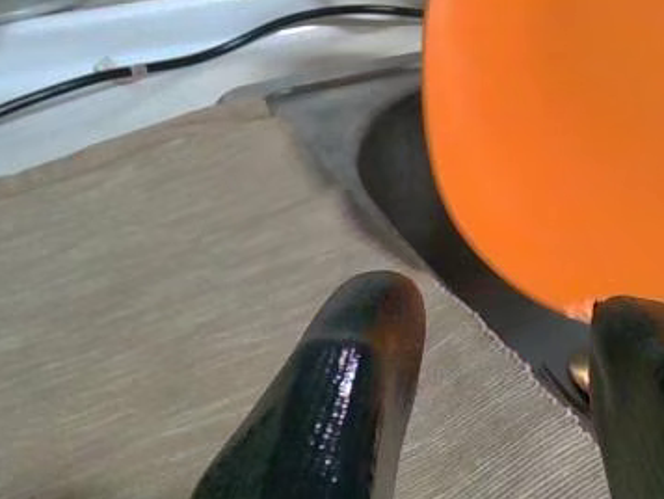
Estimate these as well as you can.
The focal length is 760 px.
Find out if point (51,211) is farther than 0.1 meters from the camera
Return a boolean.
True

